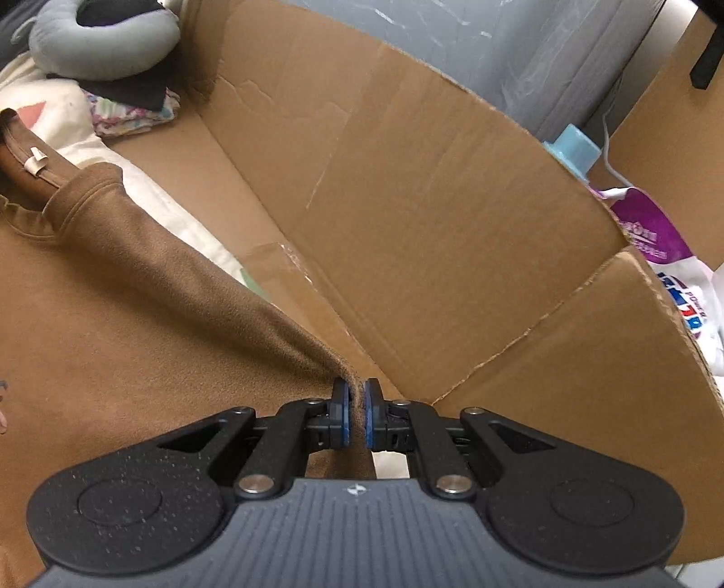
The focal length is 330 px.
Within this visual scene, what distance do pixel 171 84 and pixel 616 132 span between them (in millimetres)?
687

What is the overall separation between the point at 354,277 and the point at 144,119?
39.3 centimetres

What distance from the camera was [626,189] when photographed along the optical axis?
16.2 centimetres

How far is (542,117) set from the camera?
261mm

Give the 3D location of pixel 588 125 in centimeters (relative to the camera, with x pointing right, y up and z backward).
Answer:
(32.5, 25.5, -34.9)

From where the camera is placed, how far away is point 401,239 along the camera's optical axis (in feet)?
0.823

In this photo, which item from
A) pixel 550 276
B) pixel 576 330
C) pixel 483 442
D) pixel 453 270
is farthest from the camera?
pixel 453 270

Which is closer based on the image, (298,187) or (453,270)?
(453,270)

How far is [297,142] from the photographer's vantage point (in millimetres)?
305

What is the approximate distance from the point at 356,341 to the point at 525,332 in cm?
16.0

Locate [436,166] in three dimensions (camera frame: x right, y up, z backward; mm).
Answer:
(52, 94, -212)

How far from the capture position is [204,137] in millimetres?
412

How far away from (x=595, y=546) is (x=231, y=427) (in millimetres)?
82

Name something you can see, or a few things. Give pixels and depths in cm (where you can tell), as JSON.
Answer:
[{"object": "large cardboard wall", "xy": [430, 190], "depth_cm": 22.1}, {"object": "brown sweatshirt", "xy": [113, 326]}, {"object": "small white tag", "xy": [38, 158]}]

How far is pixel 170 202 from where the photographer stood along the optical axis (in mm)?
290

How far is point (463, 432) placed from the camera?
85 millimetres

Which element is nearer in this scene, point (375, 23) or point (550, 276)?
point (550, 276)

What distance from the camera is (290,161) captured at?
321mm
